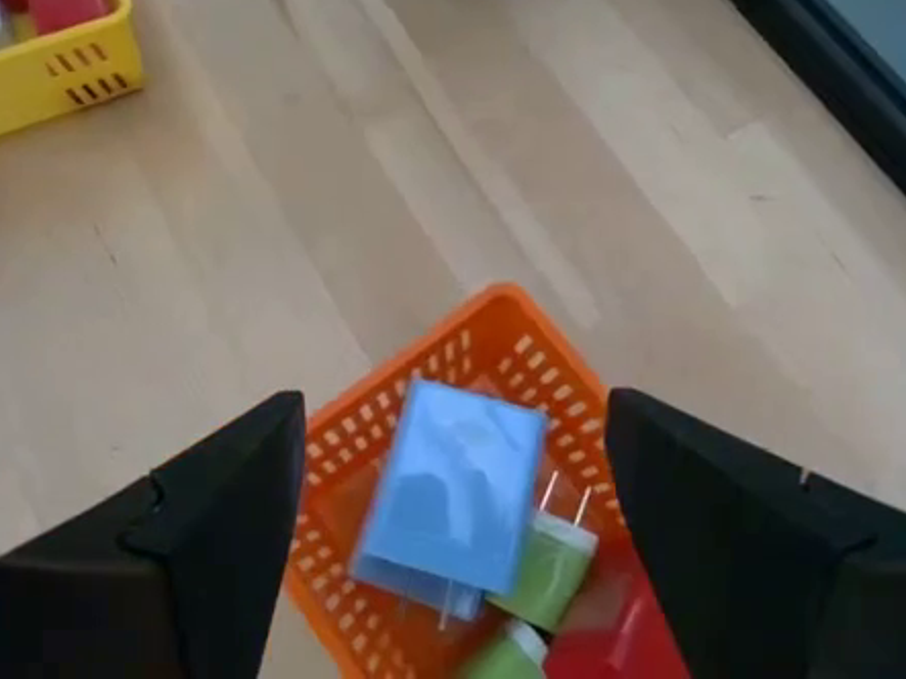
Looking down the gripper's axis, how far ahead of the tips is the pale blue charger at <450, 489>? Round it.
approximately 0.07 metres

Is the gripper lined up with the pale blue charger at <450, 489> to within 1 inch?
no

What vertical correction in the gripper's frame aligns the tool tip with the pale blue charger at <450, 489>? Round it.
down by 0.06 metres

